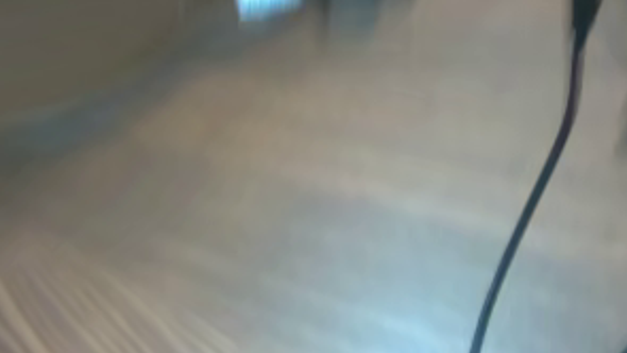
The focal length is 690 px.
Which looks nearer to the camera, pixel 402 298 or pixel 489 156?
pixel 402 298

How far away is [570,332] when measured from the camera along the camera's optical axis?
0.307 meters

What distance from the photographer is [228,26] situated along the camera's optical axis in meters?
0.741

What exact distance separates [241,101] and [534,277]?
1.129 ft

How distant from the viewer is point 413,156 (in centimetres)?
45.0

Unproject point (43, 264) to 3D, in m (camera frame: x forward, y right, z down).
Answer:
(0.577, -0.218, 0.072)

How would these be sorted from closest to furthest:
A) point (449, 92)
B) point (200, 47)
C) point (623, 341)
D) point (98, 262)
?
1. point (623, 341)
2. point (449, 92)
3. point (98, 262)
4. point (200, 47)

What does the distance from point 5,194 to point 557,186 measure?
1.813ft

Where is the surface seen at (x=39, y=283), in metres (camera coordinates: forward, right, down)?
(0.559, -0.215, 0.085)

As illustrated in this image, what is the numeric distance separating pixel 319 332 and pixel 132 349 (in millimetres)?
138

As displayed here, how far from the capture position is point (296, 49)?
633 millimetres

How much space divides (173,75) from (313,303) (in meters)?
0.390

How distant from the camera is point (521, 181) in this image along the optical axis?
387 mm

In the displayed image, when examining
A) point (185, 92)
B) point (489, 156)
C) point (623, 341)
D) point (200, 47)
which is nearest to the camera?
point (623, 341)

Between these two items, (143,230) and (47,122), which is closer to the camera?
(143,230)

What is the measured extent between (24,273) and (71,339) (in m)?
0.121

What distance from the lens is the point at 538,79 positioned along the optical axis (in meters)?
0.444

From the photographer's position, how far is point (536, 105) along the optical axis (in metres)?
0.426

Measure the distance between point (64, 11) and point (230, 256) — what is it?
41.2cm

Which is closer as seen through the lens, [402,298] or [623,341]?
[623,341]

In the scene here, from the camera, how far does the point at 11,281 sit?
1.909 ft

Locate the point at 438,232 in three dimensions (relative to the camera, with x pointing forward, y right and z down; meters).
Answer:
(0.391, 0.073, 0.032)

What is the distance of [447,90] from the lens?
48.1 cm
